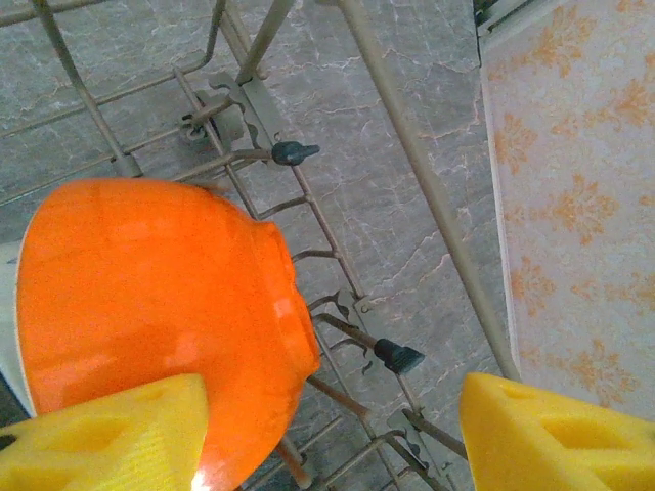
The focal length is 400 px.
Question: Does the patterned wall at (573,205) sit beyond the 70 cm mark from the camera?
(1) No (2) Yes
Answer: 1

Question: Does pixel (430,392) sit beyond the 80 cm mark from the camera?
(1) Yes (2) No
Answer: 2

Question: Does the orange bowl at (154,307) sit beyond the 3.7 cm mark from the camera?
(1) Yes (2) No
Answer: 1

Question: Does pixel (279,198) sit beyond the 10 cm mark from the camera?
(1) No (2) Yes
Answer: 2

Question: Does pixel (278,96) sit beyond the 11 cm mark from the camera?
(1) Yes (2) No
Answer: 1

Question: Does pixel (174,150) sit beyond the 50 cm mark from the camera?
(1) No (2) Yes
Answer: 1

